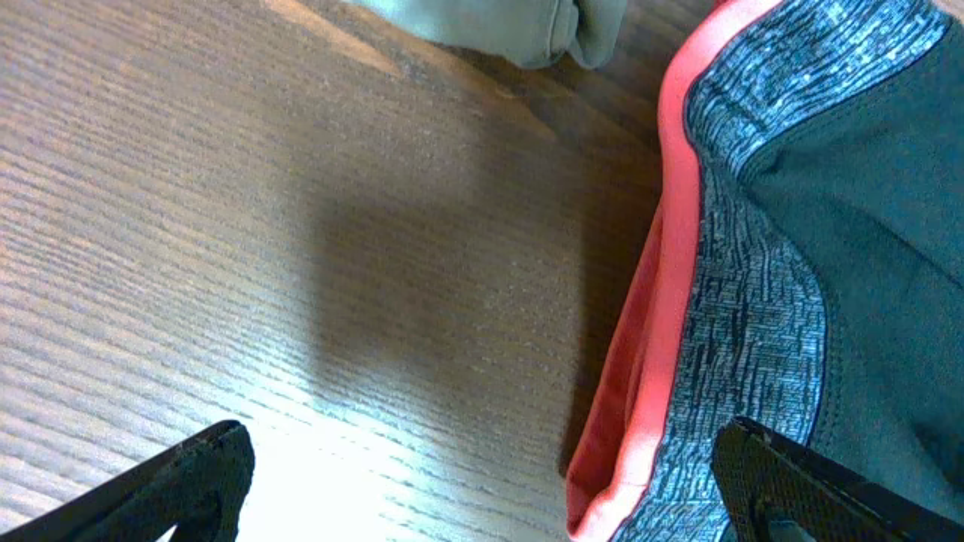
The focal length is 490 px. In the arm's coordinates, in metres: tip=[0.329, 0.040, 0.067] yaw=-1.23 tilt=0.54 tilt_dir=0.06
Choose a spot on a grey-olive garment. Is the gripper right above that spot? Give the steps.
Grey-olive garment: at (527, 30)
Spot straight below the gripper: (446, 379)
Offset right in the picture ≈ 0.022 m
Offset up in the picture ≈ 0.112 m
Picture right, in the arm's axes = (cos(yaw), sin(yaw)) = (cos(-1.23), sin(-1.23)) = (0.334, -0.942)
Picture up, in the arm's axes = (-sin(yaw), cos(yaw)) = (0.942, 0.334)
Move = offset right × picture right + offset up × picture up = 0.022 × (0.334, -0.942) + 0.112 × (0.942, 0.334) = (0.113, 0.017) m
New position = tip + move = (0.329, 0.040) + (0.113, 0.017) = (0.442, 0.057) m
Distance to move = √(0.113² + 0.017²) = 0.114 m
Lined up (within 0.02 m)? 0.114 ≥ 0.02, so no
